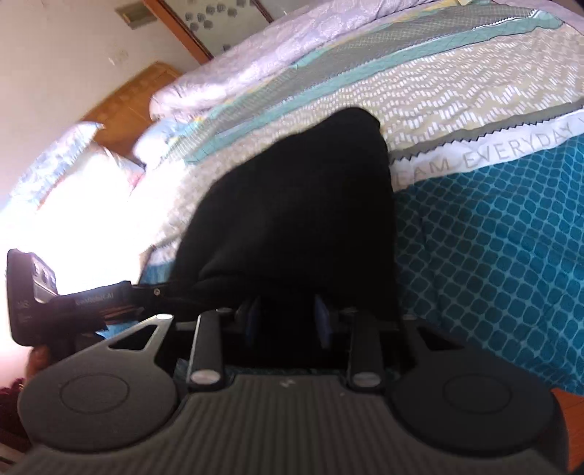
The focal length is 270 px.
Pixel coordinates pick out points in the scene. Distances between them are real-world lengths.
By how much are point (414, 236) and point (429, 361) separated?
0.146 m

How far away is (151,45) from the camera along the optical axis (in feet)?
5.120

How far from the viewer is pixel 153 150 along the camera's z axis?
112.2cm

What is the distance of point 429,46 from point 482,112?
0.964ft

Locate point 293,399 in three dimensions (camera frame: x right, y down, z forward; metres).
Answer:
(0.002, 0.034, 0.050)

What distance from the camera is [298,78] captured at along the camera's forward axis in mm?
649

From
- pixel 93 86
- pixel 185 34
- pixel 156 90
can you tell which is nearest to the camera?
pixel 93 86

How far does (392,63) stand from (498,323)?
0.480 meters

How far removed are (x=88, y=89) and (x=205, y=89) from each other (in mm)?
829

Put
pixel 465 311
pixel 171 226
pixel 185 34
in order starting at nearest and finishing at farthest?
pixel 465 311 → pixel 171 226 → pixel 185 34

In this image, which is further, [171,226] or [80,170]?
[80,170]

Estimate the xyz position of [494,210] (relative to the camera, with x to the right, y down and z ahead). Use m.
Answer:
(0.152, -0.018, 0.155)

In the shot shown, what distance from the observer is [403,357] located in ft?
0.220

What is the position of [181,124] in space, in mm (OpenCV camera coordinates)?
(-479, -512, 1124)

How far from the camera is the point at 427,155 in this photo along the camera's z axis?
0.228 metres

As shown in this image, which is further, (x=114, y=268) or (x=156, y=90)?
(x=156, y=90)

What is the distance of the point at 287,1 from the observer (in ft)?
5.366

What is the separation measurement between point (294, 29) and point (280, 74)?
392 millimetres

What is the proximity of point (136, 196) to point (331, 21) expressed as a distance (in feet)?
3.357

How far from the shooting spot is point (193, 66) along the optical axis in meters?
1.893

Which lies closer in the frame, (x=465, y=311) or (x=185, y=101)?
(x=465, y=311)

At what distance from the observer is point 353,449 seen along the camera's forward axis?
3.6 centimetres

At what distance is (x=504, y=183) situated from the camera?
159mm
